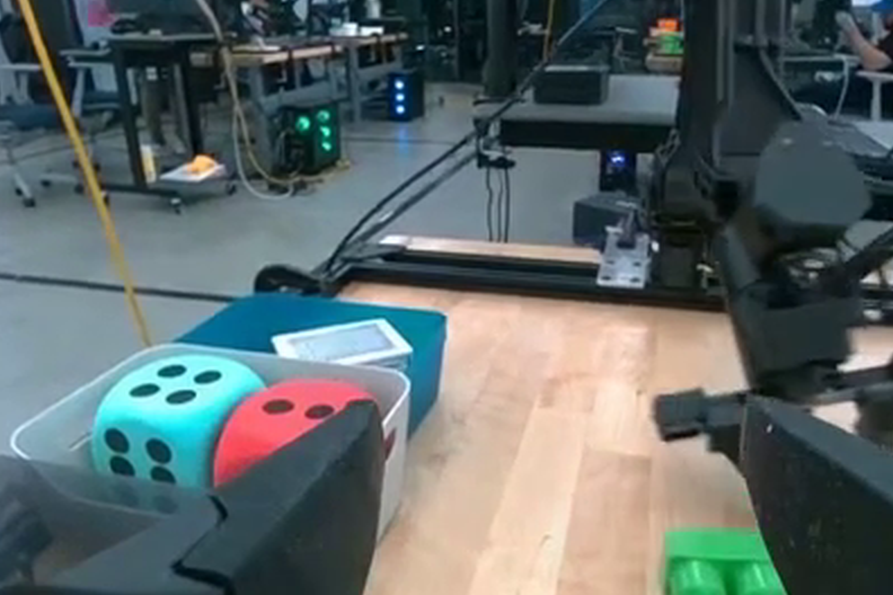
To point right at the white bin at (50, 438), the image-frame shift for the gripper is down.
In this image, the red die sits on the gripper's left.
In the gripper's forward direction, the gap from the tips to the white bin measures 26 centimeters.
